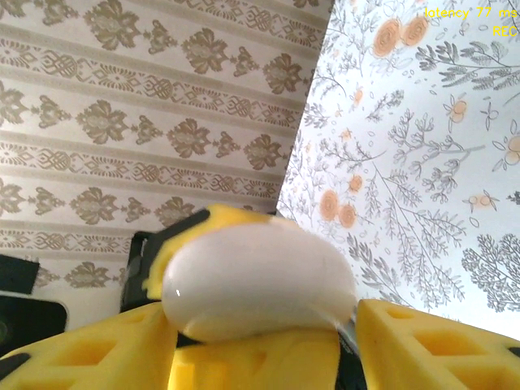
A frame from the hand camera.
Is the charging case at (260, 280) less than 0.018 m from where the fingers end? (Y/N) N.
